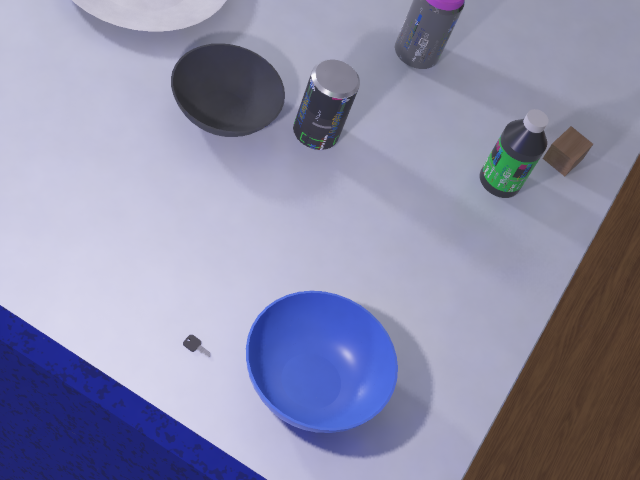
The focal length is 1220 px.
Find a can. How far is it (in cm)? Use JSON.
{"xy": [326, 104], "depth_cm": 160.0}
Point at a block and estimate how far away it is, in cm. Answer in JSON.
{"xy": [567, 151], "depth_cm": 174.4}
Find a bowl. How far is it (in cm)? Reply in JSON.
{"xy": [227, 89], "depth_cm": 170.1}
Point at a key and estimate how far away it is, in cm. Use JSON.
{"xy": [195, 345], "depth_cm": 147.1}
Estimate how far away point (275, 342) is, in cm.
148.5
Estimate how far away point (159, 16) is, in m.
1.74
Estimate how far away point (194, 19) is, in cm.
173.6
